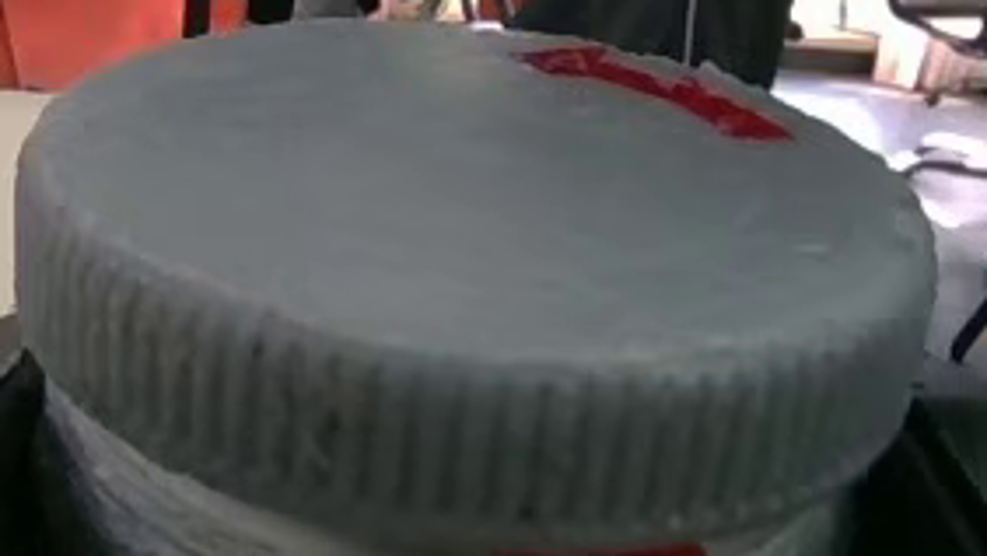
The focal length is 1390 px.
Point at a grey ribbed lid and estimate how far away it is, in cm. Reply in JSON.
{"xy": [512, 295], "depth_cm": 6.4}
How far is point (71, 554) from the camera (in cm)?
7.7
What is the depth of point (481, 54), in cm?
9.4
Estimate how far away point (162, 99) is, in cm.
8.3
